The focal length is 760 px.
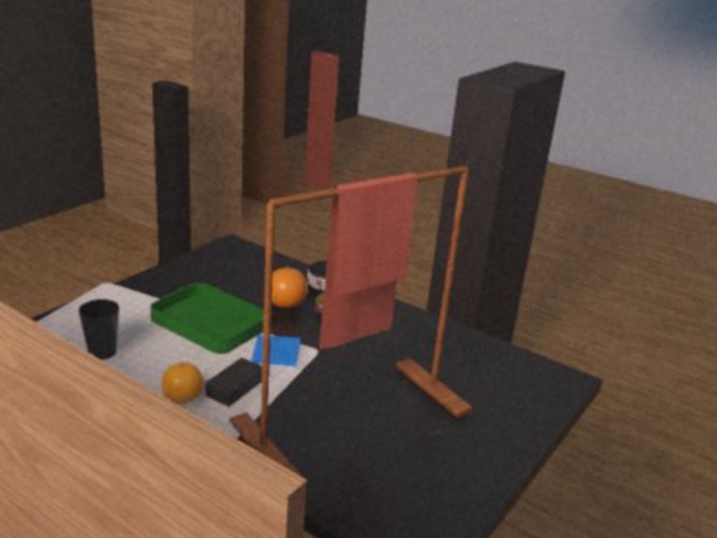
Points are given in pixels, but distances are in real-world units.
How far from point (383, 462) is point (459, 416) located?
0.569 ft

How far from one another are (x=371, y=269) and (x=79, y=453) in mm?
527

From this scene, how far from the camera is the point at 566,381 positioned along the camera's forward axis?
1.351 metres

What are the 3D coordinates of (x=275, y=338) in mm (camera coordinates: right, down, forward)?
(-151, 126, 1374)

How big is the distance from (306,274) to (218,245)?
0.238 metres

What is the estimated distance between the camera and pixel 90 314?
1.287m

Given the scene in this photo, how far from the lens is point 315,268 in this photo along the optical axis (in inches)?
62.58

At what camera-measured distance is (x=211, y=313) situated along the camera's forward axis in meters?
1.448

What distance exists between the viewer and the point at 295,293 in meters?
1.459

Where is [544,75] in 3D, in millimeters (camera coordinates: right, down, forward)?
(563, -588, 2333)

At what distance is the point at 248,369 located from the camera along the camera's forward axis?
124.5 cm

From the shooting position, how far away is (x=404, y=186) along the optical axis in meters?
1.051

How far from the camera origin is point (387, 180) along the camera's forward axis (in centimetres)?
103.3

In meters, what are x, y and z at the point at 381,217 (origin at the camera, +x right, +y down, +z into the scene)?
(0.032, -0.071, 1.049)

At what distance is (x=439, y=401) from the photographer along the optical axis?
4.121 feet

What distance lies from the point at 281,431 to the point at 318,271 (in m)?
0.486

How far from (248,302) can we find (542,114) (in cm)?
130.1
